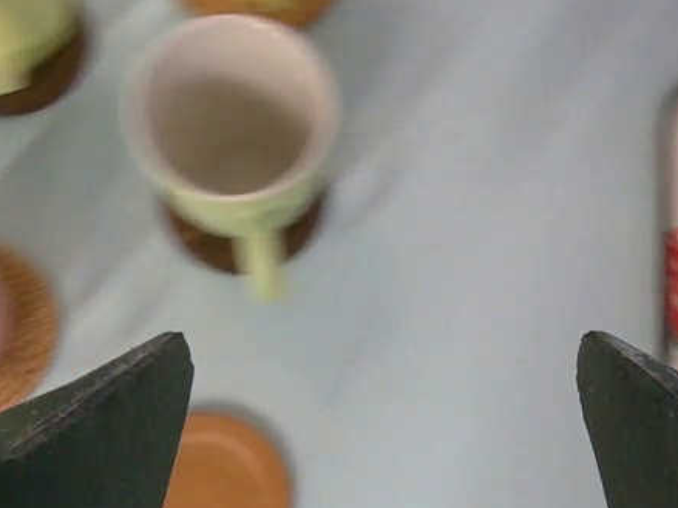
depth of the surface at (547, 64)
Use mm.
409 millimetres
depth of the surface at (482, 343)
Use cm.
36 centimetres
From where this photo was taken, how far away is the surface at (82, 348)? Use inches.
14 inches
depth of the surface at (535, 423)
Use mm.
354 millimetres
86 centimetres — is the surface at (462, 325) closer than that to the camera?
yes
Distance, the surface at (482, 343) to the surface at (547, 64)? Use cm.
18 centimetres
